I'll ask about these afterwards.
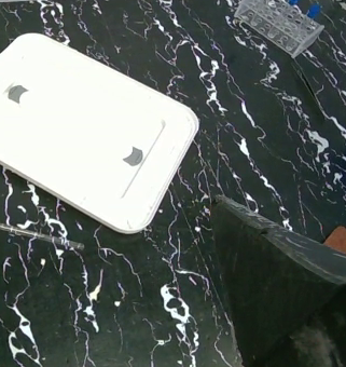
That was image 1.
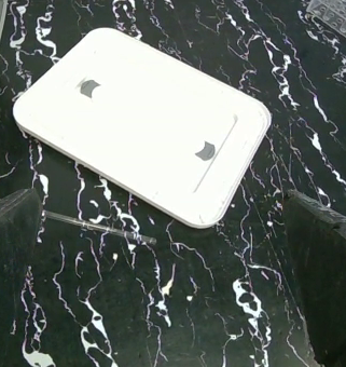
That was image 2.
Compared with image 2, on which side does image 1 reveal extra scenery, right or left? Right
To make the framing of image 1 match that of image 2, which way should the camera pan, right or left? Left
